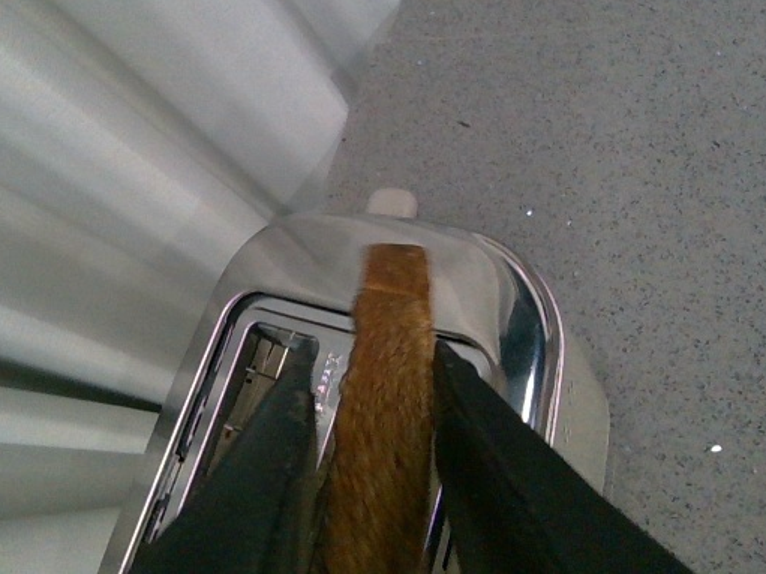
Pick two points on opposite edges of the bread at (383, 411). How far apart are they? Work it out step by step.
Physical span ≈ 1.4 cm
Edges: (340, 406), (432, 417)
Span in pixels = √((432 − 340)² + (417 − 406)²) = 93 px
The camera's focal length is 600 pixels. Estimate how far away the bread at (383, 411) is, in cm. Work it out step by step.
Distance = focal length × physical span / span in pixels = 600 × 1.4 / 93 = 9.0 cm
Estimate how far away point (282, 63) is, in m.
0.441
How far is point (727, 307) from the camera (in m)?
0.320
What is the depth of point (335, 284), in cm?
23.5
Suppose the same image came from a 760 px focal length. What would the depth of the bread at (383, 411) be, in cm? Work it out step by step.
Distance = focal length × physical span / span in pixels = 760 × 1.4 / 93 = 11.4 cm
